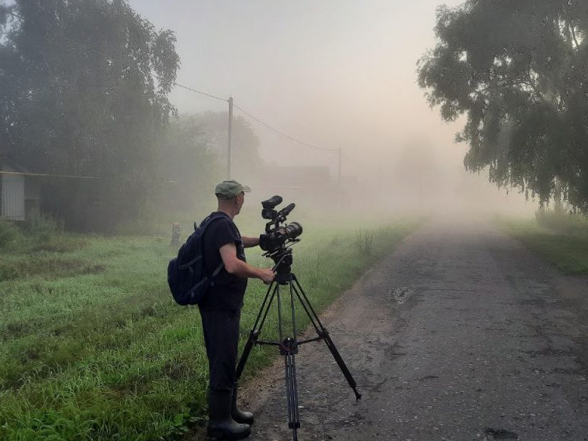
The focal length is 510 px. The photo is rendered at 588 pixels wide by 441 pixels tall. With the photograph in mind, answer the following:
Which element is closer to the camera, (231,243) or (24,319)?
(231,243)

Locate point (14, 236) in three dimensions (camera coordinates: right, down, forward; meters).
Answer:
(-9.03, 0.52, 16.15)

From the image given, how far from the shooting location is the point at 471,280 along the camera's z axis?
11283 mm

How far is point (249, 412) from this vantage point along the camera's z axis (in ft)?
14.4

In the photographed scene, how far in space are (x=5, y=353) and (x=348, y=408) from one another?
14.3 feet

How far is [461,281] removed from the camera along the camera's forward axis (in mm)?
11190

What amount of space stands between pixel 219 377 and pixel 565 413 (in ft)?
9.84

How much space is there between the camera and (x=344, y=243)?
18903 mm

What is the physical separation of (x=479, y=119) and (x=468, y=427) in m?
17.7

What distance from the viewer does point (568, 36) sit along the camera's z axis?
17.8 m

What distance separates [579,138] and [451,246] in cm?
539

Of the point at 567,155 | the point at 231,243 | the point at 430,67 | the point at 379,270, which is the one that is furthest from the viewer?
the point at 430,67

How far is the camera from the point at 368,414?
4451mm

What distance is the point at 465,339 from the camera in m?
6.75

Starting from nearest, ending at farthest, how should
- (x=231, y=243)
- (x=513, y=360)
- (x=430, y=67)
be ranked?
(x=231, y=243), (x=513, y=360), (x=430, y=67)

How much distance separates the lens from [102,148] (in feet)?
77.0

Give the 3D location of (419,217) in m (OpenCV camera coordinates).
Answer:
(10.45, -0.27, 42.85)

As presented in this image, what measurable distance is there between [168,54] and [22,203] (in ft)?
34.0

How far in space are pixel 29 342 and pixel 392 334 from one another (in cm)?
483

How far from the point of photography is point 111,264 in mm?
13525

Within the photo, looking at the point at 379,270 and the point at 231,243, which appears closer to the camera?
the point at 231,243

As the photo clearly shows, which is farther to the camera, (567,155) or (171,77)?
(171,77)

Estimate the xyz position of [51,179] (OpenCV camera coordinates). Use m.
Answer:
(-11.25, -1.91, 23.20)
